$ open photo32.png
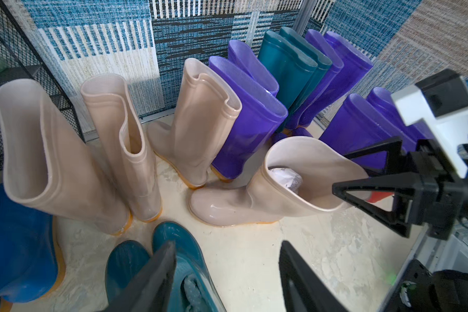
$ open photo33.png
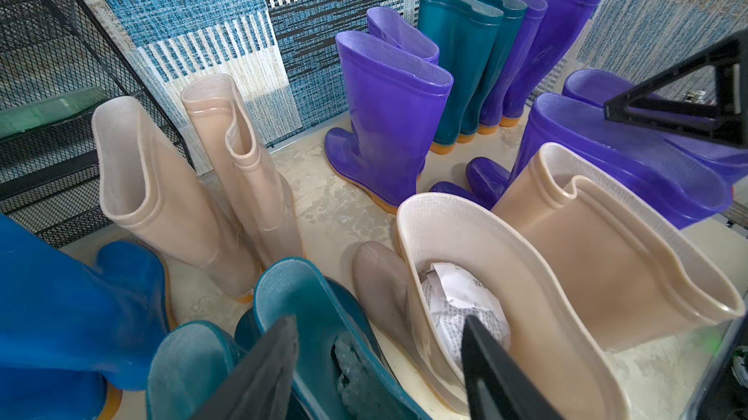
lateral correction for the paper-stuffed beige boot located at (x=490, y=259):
Right
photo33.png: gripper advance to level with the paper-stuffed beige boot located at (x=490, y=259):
10.4 cm
